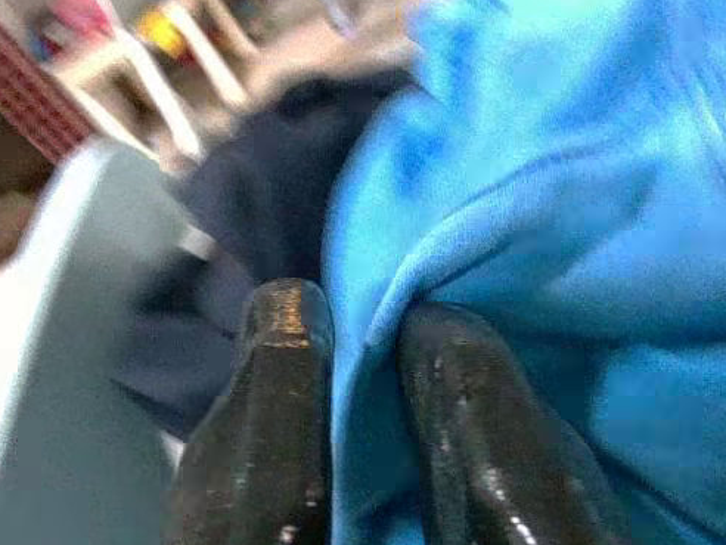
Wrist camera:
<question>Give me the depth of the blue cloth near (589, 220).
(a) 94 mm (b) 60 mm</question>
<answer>(a)</answer>
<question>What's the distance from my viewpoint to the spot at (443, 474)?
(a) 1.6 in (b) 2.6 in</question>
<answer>(b)</answer>
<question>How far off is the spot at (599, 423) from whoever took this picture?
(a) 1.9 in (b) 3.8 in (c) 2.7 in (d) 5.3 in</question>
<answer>(b)</answer>
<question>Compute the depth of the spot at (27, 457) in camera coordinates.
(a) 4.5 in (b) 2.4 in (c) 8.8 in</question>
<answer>(c)</answer>
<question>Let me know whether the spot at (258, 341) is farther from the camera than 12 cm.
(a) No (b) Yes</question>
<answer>(a)</answer>
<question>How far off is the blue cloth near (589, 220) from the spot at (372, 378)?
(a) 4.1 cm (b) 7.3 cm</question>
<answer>(a)</answer>
